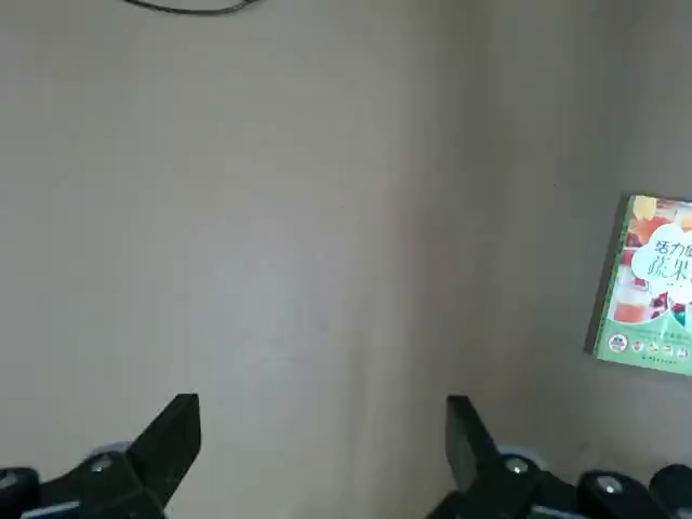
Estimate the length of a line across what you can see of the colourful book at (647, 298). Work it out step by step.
Physical span ≈ 24.0 cm
Opposite edges: (638, 365), (661, 198)
Apparent span = √((661 − 638)² + (365 − 198)²) = 169 px
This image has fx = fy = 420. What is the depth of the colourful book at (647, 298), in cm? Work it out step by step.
Distance from the camera = focal length × physical span ÷ apparent span = 420 × 24.0 ÷ 169 = 59.6 cm
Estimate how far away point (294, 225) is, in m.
0.602
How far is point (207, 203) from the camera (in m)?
0.600
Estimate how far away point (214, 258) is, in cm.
60.9
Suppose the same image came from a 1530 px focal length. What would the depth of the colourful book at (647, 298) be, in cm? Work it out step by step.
Distance from the camera = focal length × physical span ÷ apparent span = 1530 × 24.0 ÷ 169 = 217.3 cm
